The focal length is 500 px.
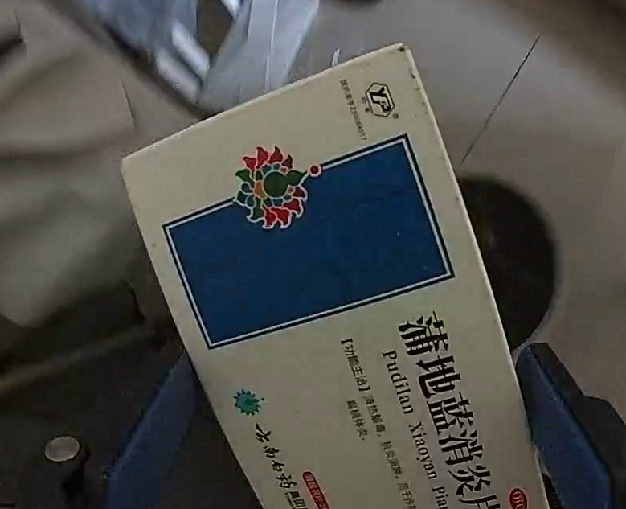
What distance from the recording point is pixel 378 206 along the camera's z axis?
0.338 feet

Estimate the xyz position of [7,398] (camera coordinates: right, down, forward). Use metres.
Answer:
(-0.322, 0.155, 0.430)

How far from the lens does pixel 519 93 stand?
76.0cm

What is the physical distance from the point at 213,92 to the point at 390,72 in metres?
0.758

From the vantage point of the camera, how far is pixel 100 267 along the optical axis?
0.452m

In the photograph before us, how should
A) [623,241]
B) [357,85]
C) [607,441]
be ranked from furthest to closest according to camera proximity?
[623,241]
[357,85]
[607,441]

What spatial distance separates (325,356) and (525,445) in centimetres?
5.5

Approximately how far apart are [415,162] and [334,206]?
0.78 inches

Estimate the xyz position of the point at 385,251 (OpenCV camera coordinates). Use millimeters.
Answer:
(15, -1, 104)

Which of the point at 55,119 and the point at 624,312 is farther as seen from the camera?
the point at 624,312

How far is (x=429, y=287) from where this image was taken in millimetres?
104

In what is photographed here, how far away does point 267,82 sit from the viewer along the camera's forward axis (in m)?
0.789

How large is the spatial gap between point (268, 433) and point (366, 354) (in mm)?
33

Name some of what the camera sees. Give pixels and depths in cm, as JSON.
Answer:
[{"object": "held box", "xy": [337, 313], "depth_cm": 10.9}]

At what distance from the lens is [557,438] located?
0.087 m

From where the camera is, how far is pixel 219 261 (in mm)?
113

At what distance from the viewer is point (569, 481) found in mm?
78

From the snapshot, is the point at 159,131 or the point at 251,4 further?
the point at 251,4
